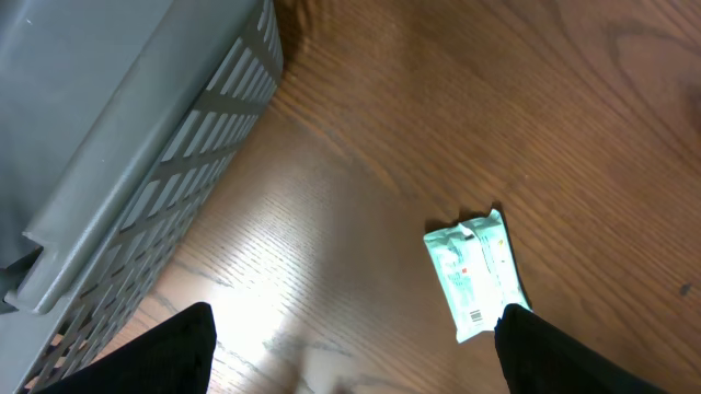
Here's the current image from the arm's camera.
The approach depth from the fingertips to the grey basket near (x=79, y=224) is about 2.5 cm.
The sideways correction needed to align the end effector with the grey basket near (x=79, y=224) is 8.6 cm to the left.
